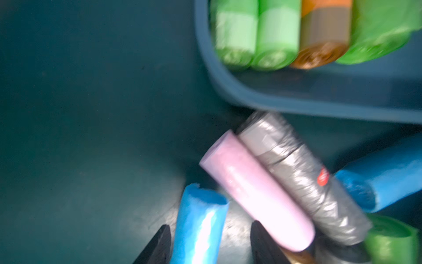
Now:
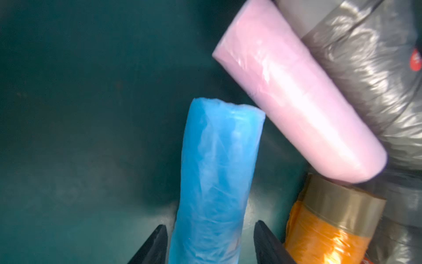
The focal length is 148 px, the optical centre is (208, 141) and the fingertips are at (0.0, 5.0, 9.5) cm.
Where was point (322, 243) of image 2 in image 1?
out of view
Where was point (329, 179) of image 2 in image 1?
[281, 247]
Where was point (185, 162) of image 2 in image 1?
[178, 230]
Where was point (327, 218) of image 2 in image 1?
out of view
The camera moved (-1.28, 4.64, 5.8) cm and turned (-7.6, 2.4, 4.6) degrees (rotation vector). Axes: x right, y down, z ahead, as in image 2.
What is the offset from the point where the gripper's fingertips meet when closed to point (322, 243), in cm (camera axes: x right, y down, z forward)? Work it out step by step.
Same point in image 1: out of view, so can't triangulate
Estimated depth: about 10.8 cm
Right of the camera: about 8.4 cm
Down from the camera: about 7.0 cm
Offset = (right, down, depth) - fingertips = (8.4, 7.0, 10.8) - (0.0, 5.0, 9.5) = (8.4, 2.0, 1.3) cm
Between the fingers? no
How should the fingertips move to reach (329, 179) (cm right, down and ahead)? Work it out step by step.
Same point in image 1: (281, 247)
Lens distortion: small
Corrected for the turn = (281, 247) rotated by (7.6, -2.4, -4.6) degrees = (275, 213)
Parallax in x = 275 - 329 = -54 px
Pixels from centre = 275 - 208 = 67 px
Depth = (focal length * move right - pixels from centre * move ahead) / parallax = (148 * (-1.28) - 67 * 5.8) / (-54) = (-189.44 - 388.6) / (-54) = -578.04 / (-54) = 10.7 cm
Right of the camera: about 8.9 cm
Down from the camera: about 2.6 cm
Offset = (right, down, depth) - fingertips = (8.9, 2.6, 10.7) - (0.0, 5.0, 9.5) = (8.9, -2.4, 1.2) cm
Between the fingers? no
